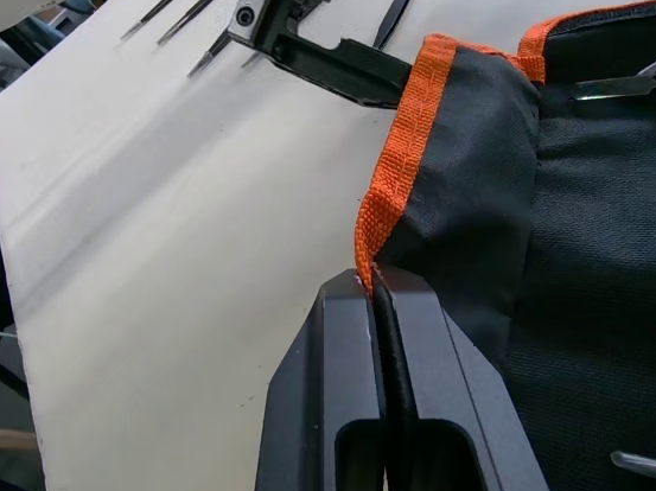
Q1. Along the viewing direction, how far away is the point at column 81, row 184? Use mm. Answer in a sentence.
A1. The distance between the lens and the point at column 81, row 184 is 321 millimetres.

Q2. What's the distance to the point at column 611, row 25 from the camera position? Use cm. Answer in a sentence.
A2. Seen from the camera, the point at column 611, row 25 lies at a depth of 15.8 centimetres.

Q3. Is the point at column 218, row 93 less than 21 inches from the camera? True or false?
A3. True

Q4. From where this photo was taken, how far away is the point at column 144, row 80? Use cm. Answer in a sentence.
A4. The point at column 144, row 80 lies at roughly 37.8 centimetres from the camera.

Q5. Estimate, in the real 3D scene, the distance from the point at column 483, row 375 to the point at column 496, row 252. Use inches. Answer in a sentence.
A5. Measured in 3D, the distance from the point at column 483, row 375 to the point at column 496, row 252 is 2.6 inches.

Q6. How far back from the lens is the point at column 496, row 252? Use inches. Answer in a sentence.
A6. The camera sees the point at column 496, row 252 at a depth of 4.9 inches.

